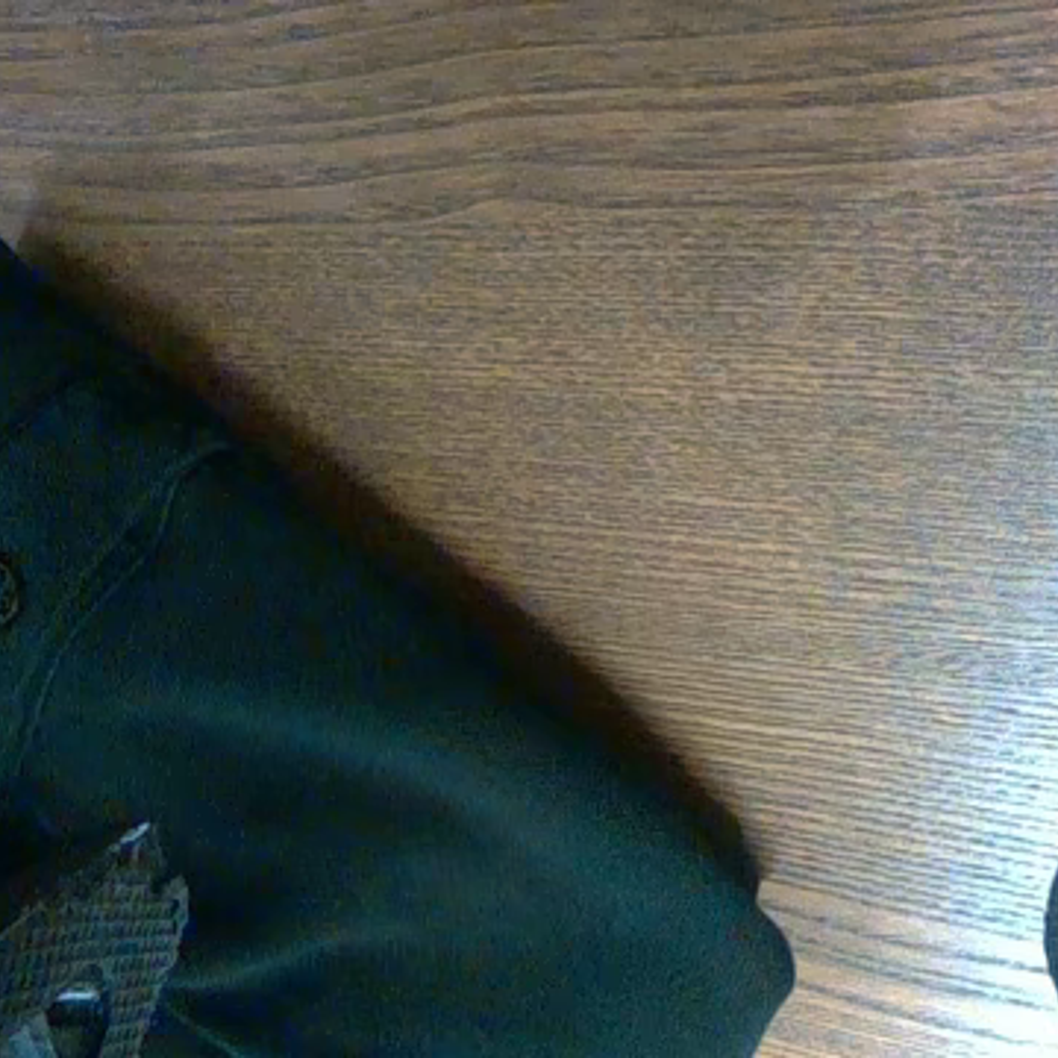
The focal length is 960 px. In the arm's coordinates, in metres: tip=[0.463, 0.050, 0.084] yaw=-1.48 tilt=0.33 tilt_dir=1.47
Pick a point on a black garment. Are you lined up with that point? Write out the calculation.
Black garment: at (63, 636)
Where the gripper would land: (771, 547)
Error right in the picture ~ -0.120 m
Error up in the picture ~ -0.013 m
Picture right, in the arm's axes = (cos(yaw), sin(yaw)) = (cos(-1.48), sin(-1.48)) = (0.091, -0.996)
Picture up, in the arm's axes = (-sin(yaw), cos(yaw)) = (0.996, 0.091)
Move = error right * picture right + error up * picture up = -0.120 * (0.091, -0.996) + (-0.013) * (0.996, 0.091) = (-0.024, 0.118) m
New position = tip + move = (0.463, 0.050) + (-0.024, 0.118) = (0.439, 0.168) m
Length of the move = sqrt((-0.024)**2 + 0.118**2) = 0.120 m
Lined up (within 0.02 m)? 0.120 >= 0.02, so no
